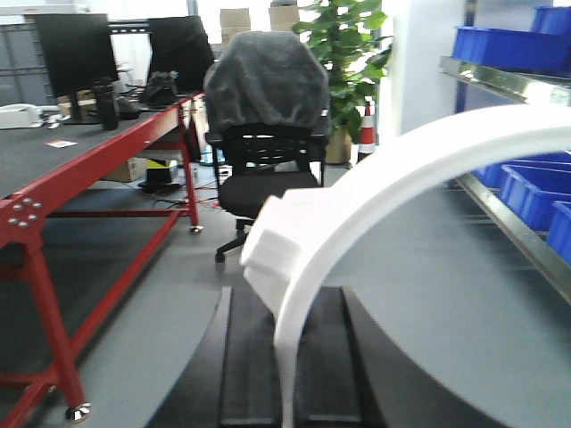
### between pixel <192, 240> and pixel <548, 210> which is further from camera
pixel <192, 240>

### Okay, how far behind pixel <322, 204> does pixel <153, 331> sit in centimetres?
172 centimeters

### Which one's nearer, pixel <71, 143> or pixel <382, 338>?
pixel <382, 338>

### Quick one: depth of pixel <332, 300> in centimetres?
10 centimeters

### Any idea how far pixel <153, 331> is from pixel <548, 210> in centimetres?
159 centimeters

